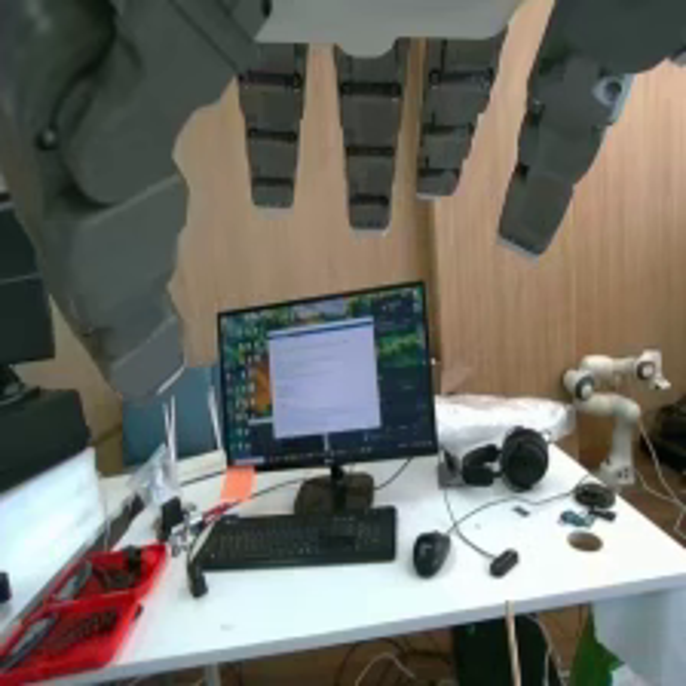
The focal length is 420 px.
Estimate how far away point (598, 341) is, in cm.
278.3
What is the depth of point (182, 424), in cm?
255.2
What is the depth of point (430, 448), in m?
1.038
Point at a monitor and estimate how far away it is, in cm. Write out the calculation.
Pixel: (326, 378)
Opposite edges: (224, 405), (429, 390)
Size in the image = sqrt((429 - 224)^2 + (405 - 390)^2) = 206 px
Physical size ≈ 53.6 cm
Depth = focal length * physical size / size in the image = 420 * 53.6 / 206 = 109.3 cm
